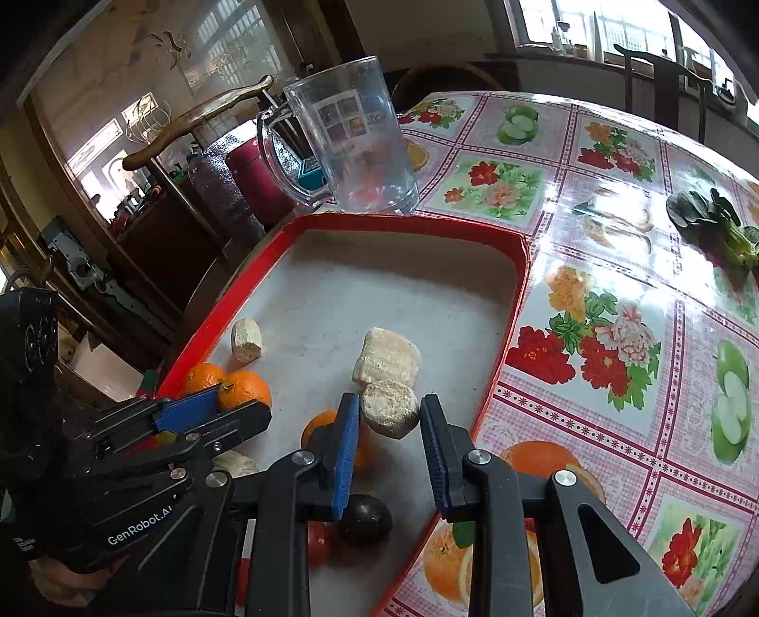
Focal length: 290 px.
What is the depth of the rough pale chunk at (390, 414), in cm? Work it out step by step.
Physical span: about 2.5 cm
Endpoints: (389, 380), (392, 438)
Apparent span = sqrt((392 - 389)^2 + (438 - 380)^2) = 58 px
Depth = focal length * physical span / apparent span = 290 * 2.5 / 58 = 12.5 cm
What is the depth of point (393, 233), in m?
0.215
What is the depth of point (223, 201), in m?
0.539
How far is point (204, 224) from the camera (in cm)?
52.4
